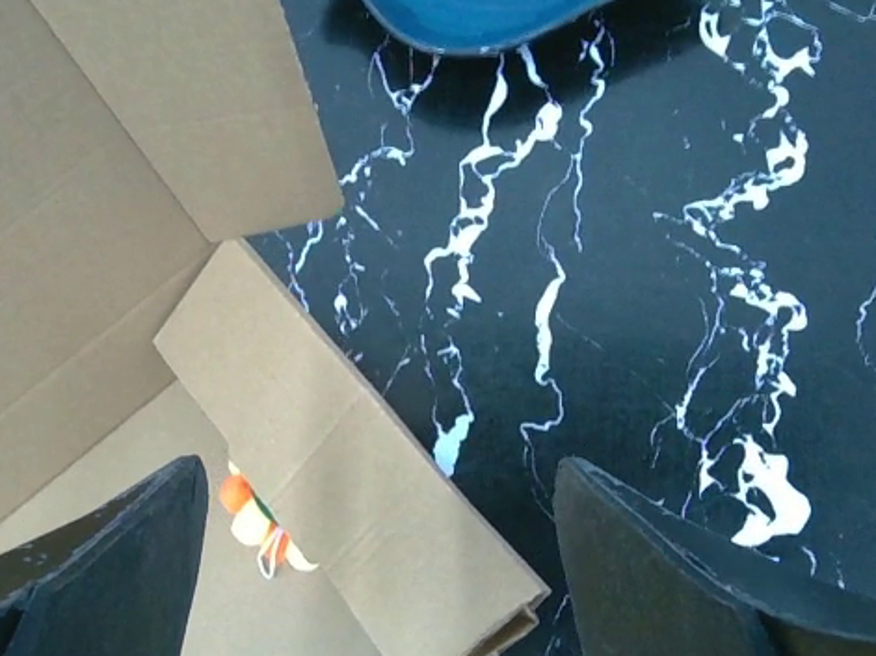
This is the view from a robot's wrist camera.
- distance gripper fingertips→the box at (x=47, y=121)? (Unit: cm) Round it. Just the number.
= 14
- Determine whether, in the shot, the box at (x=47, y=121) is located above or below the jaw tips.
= above
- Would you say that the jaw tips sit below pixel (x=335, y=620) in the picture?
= no
